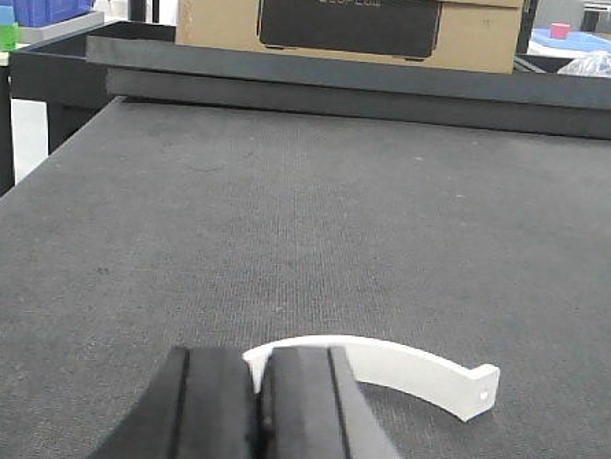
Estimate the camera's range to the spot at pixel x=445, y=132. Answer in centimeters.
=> about 92.2 centimeters
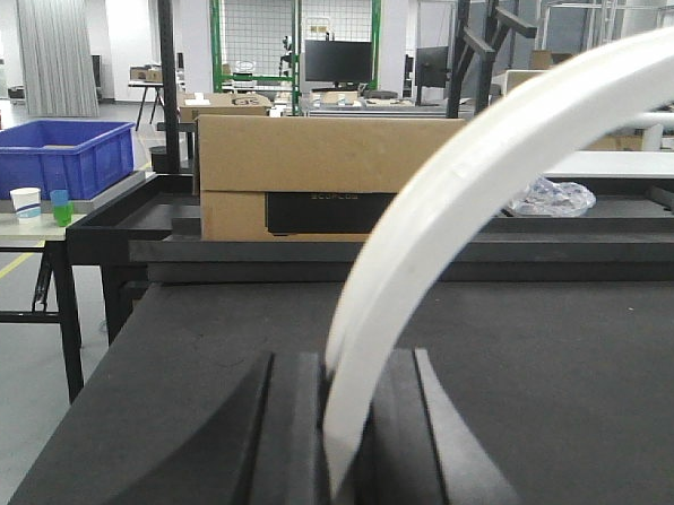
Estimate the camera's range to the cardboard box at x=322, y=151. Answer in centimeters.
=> about 95.1 centimeters
